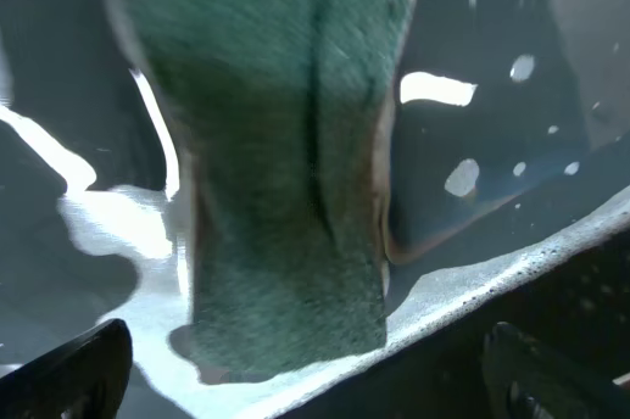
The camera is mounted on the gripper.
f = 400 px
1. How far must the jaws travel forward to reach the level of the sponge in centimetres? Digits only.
1.9
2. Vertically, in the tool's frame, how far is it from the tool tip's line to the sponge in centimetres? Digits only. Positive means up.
+6.3
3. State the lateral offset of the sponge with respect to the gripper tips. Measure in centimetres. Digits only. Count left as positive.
+0.7
